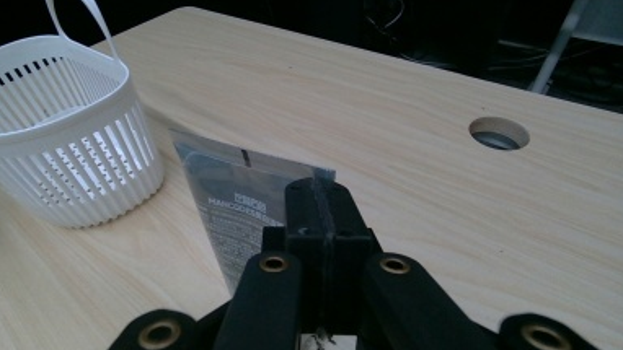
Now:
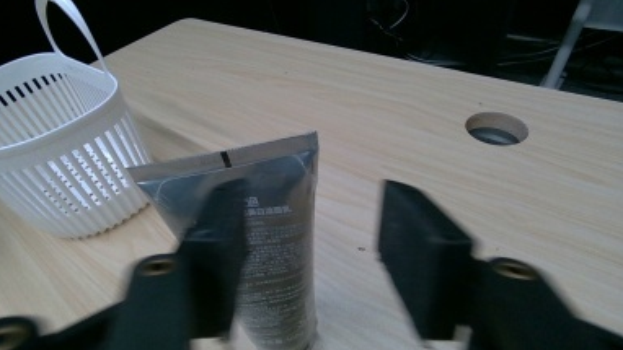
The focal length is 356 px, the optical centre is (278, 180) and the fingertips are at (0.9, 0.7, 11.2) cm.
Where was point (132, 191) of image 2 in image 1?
[139, 182]
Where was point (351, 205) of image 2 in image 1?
[359, 204]
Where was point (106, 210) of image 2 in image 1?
[111, 201]
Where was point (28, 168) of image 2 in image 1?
[35, 154]
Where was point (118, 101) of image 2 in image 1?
[129, 90]
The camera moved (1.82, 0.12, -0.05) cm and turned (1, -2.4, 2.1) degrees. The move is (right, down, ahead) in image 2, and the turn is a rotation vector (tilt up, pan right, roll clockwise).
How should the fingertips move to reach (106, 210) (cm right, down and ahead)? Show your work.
In image 1: (111, 201)
Lens distortion: small
Corrected for the turn = (111, 201) rotated by (-1, 2.4, -2.1) degrees = (130, 213)
Shift in x = 130 − 106 = 24 px
Pixels from centre = 130 − 278 = -148 px
Depth = (focal length × move right − pixels from centre × move ahead) ÷ shift = (356 × 1.82 − (-148) × (-0.05)) ÷ 24 = (647.92 − 7.4) ÷ 24 = 640.52 ÷ 24 = 26.7 cm
Right of the camera = (x − centre x) × depth ÷ focal length = (106 − 278) × 26.7 ÷ 356 = -12.9 cm
Down from the camera = (y − centre y) × depth ÷ focal length = (210 − 180) × 26.7 ÷ 356 = 2.2 cm
Offset = (right, down, depth) − fingertips = (-12.9, 2.2, 26.7) − (0.9, 0.7, 11.2) = (-13.8, 1.5, 15.5) cm
If I closed now, would that point be between the fingertips? no
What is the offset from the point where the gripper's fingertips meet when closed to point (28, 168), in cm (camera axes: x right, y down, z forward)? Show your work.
In image 1: (35, 154)
Lens distortion: small
Corrected for the turn = (35, 154) rotated by (-1, 2.4, -2.1) degrees = (56, 169)
Shift in x = 56 − 28 = 28 px
Pixels from centre = 56 − 278 = -222 px
Depth = (focal length × move right − pixels from centre × move ahead) ÷ shift = (356 × 1.82 − (-222) × (-0.05)) ÷ 28 = (647.92 − 11.1) ÷ 28 = 636.82 ÷ 28 = 22.7 cm
Right of the camera ≈ -16.1 cm
Down from the camera ≈ -0.8 cm
Offset = (right, down, depth) − fingertips = (-16.1, -0.8, 22.7) − (0.9, 0.7, 11.2) = (-17.0, -1.5, 11.5) cm
If I closed now, would that point be between the fingertips? no
